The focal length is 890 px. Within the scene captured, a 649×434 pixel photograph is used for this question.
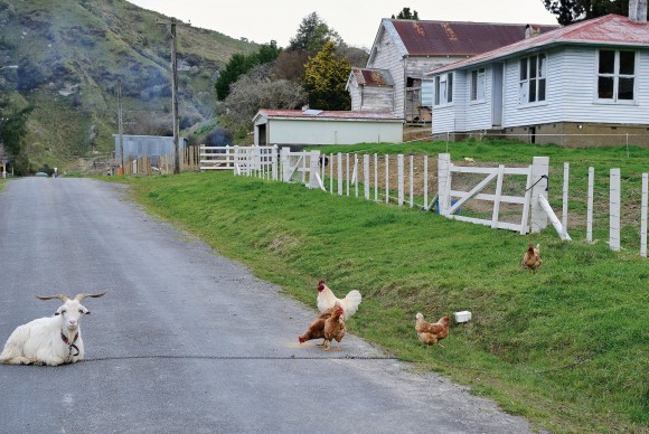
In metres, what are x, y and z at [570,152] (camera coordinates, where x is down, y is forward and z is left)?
(-2.00, 27.52, -7.63)

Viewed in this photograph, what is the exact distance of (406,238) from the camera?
16.7 m

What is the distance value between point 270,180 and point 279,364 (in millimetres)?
21905

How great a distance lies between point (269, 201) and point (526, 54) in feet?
43.4

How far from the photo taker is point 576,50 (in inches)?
1221

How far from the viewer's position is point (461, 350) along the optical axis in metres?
11.0

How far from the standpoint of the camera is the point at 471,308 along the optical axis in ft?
39.6

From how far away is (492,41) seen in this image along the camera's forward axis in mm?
54190

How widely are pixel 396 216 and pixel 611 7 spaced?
29868mm

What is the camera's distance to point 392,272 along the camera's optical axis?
1467 centimetres

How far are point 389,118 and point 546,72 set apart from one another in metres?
15.8

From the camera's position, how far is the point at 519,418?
7967 millimetres

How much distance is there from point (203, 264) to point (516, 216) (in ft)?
20.3

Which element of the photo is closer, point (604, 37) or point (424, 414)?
point (424, 414)

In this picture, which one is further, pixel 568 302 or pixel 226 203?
pixel 226 203

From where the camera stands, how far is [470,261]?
46.0ft

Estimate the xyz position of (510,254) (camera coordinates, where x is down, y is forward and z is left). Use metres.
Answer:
(0.59, 13.91, -2.93)

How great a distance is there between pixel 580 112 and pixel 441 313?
67.2 ft

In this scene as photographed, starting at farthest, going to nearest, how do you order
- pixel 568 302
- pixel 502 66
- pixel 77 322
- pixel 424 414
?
pixel 502 66, pixel 568 302, pixel 77 322, pixel 424 414

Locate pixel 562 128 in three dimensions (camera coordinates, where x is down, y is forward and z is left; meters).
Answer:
(-3.11, 30.93, -8.30)

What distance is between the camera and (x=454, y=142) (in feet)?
115

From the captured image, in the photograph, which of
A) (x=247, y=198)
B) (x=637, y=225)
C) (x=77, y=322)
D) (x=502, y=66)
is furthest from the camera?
(x=502, y=66)

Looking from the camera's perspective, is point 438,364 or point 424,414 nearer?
point 424,414
